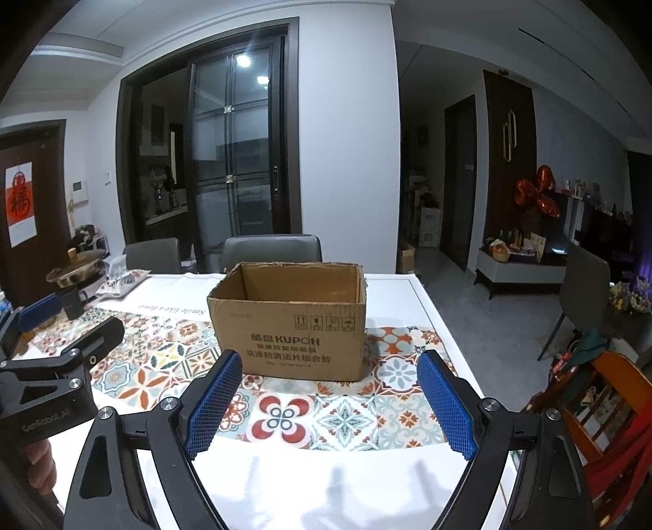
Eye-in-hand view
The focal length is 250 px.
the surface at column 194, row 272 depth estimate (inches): 90.4
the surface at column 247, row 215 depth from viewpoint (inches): 63.5
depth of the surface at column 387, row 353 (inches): 17.6
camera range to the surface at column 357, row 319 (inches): 12.9
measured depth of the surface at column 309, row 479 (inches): 9.1
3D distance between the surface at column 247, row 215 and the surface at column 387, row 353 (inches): 57.8
